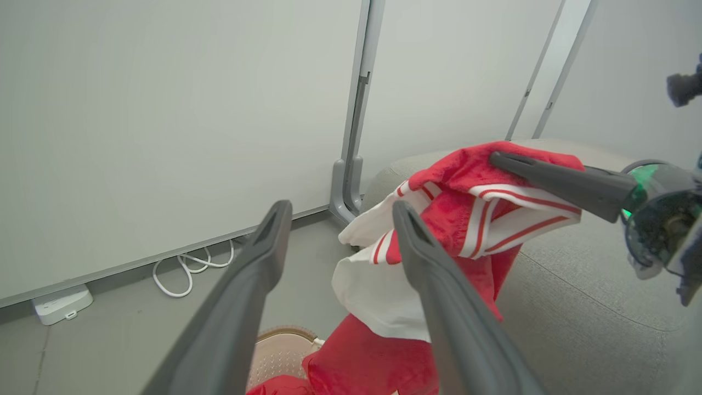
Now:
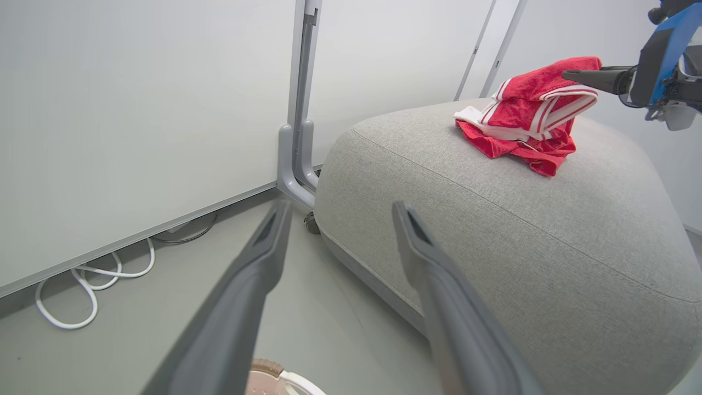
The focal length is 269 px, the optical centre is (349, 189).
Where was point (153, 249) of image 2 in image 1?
[233, 248]
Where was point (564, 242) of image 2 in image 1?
[545, 267]
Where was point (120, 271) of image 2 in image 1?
[210, 261]
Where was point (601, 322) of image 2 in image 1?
[571, 336]
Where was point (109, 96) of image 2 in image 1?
[223, 138]
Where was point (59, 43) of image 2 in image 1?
[199, 105]
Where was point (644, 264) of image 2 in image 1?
[614, 292]
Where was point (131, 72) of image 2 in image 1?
[238, 122]
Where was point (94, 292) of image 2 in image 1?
[191, 274]
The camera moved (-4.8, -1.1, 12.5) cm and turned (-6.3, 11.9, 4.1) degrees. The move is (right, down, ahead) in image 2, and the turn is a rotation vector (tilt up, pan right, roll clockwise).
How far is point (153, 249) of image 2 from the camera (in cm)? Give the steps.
Match in image 1: (233, 248)
Lens distortion: small
With the camera's turn undone = (233, 248) rotated by (6.3, -11.9, -4.1) degrees = (167, 234)
Shift in y = 234 - 249 = -15 px
Pixels from centre = 234 - 189 = 45 px
Depth = (focal length × move down - pixels from centre × move ahead) / shift = (269 × (-1.1) - 45 × 12.5) / (-15) = (-295.9 - 562.5) / (-15) = -858.4 / (-15) = 57.2 cm
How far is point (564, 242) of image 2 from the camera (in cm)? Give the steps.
Match in image 1: (545, 267)
Lens distortion: small
With the camera's turn undone = (545, 267) rotated by (6.3, -11.9, -4.1) degrees = (470, 218)
Shift in x = 470 - 564 = -94 px
Pixels from centre = 470 - 349 = 121 px
Depth = (focal length × move right - pixels from centre × move ahead) / shift = (269 × (-4.8) - 121 × 12.5) / (-94) = (-1291.2 - 1512.5) / (-94) = -2803.7 / (-94) = 29.8 cm
